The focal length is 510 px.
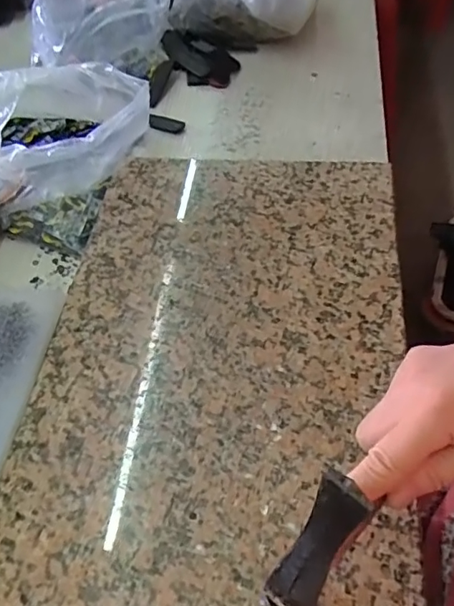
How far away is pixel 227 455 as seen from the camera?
1.227ft

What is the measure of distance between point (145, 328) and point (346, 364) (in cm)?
17.1

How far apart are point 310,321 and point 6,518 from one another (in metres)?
0.273

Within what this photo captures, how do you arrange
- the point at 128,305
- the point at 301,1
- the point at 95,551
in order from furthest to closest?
the point at 301,1 → the point at 128,305 → the point at 95,551

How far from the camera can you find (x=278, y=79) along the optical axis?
0.702 m

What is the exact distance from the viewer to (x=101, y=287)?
0.472 meters

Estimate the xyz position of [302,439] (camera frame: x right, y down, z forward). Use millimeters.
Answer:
(55, 100, 376)

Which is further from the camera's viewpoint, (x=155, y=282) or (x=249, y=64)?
(x=249, y=64)

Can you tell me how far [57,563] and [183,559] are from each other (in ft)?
0.277

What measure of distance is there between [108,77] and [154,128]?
0.276 feet

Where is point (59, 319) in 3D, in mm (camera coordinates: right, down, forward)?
(-148, 15, 454)

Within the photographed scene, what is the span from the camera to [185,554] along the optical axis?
0.338m

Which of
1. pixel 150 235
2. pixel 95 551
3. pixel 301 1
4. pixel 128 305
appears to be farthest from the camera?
pixel 301 1

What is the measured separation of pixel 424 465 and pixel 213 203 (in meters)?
0.339

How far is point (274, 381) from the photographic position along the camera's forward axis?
0.404 m

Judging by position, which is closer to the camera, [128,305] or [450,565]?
[450,565]

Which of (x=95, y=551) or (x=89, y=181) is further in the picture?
(x=89, y=181)

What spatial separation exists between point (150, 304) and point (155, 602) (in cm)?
23.2

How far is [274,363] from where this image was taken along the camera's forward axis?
16.28 inches

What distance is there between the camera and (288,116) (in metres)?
0.670

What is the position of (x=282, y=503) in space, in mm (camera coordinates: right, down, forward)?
(38, 137, 352)

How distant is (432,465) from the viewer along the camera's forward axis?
0.270m

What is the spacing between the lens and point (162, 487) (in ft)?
1.194
